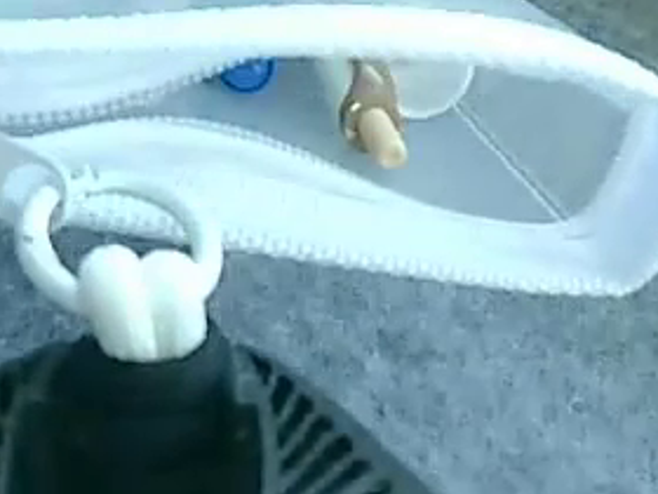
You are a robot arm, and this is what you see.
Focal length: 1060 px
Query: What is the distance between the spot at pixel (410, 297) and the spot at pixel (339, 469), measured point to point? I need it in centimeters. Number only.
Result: 18.2
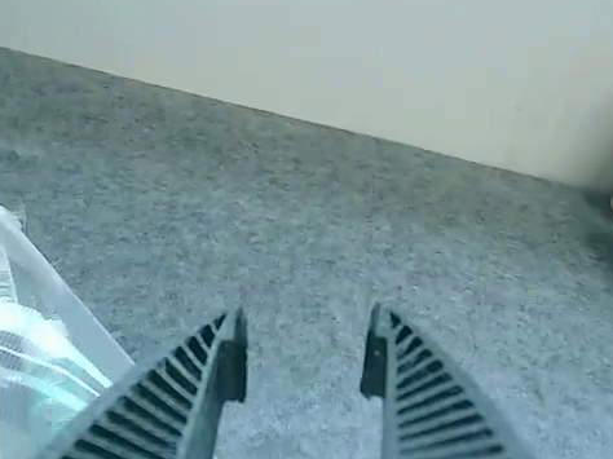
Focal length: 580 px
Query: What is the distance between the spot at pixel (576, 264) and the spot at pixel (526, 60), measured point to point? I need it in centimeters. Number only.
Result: 16.5
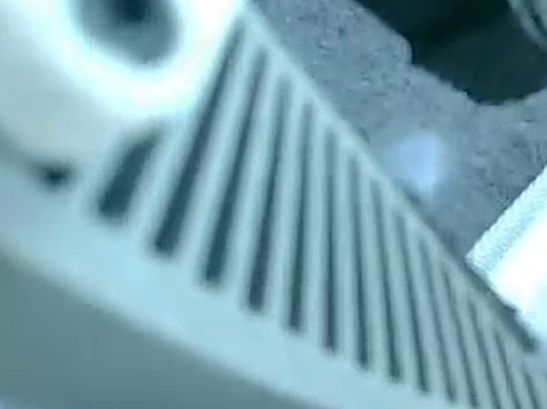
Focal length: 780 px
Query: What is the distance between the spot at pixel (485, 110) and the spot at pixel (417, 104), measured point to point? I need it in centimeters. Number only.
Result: 2.5
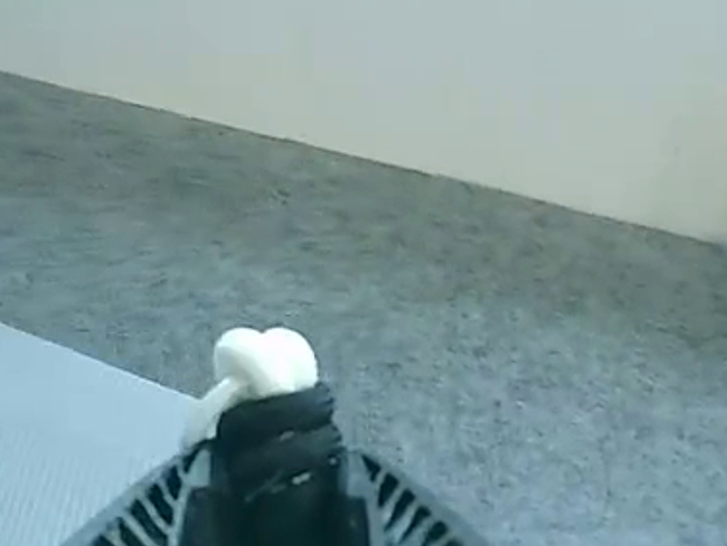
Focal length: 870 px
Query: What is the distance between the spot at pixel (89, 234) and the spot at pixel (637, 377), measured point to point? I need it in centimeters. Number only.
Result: 26.1
